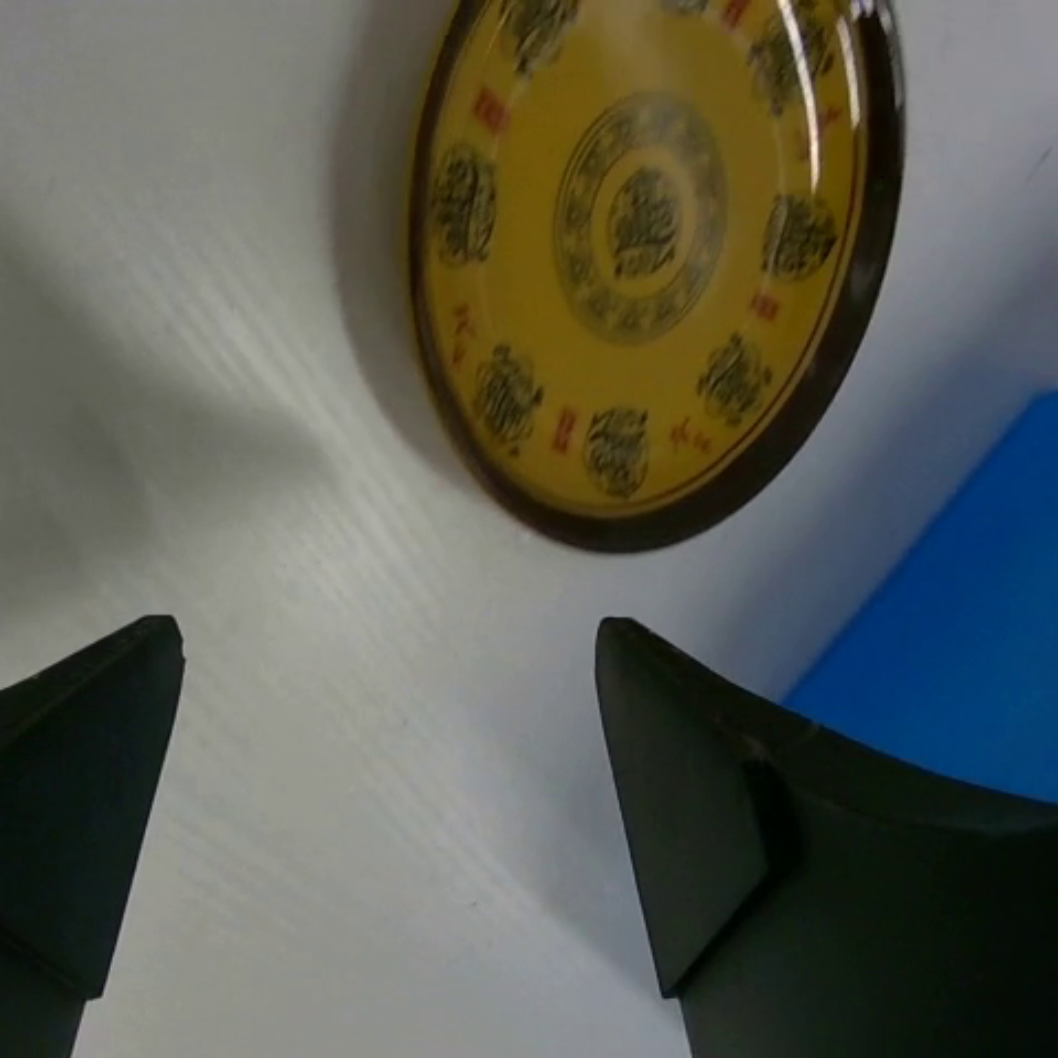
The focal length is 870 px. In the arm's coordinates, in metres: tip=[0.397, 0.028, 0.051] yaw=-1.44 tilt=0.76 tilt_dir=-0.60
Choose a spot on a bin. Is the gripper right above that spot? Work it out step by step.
Bin: at (1001, 618)
Going straight down, the gripper lands at: (296, 560)
Gap right in the picture ≈ 0.225 m
Gap up in the picture ≈ -0.055 m
Picture right, in the arm's axes = (cos(yaw), sin(yaw)) = (cos(-1.44), sin(-1.44)) = (0.130, -0.991)
Picture up, in the arm's axes = (-sin(yaw), cos(yaw)) = (0.991, 0.130)
Move = gap right · picture right + gap up · picture up = 0.225 · (0.130, -0.991) + (-0.055) · (0.991, 0.130) = (-0.025, -0.230) m
Target = tip + move = (0.397, 0.028) + (-0.025, -0.230) = (0.372, -0.202) m
Distance to move = √((-0.025)² + (-0.230)²) = 0.231 m
Lined up (within 0.02 m)? 0.231 ≥ 0.02, so no
